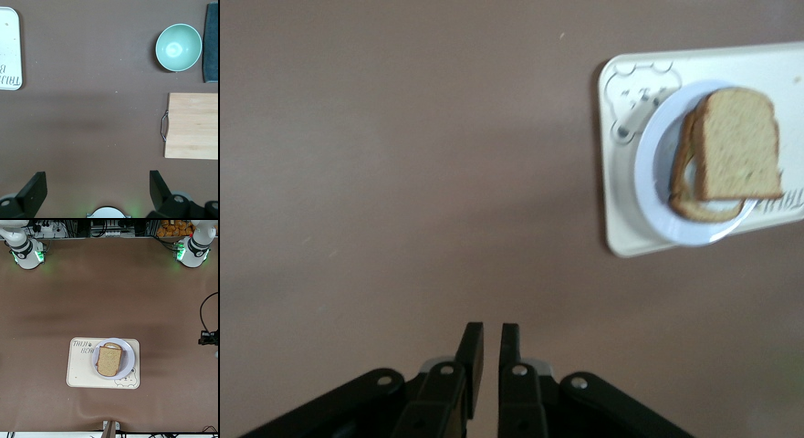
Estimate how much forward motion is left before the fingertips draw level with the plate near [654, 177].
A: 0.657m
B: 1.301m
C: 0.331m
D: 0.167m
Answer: C
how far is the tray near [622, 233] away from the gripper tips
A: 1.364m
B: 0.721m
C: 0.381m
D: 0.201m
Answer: C
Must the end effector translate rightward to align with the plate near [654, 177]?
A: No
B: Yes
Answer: B
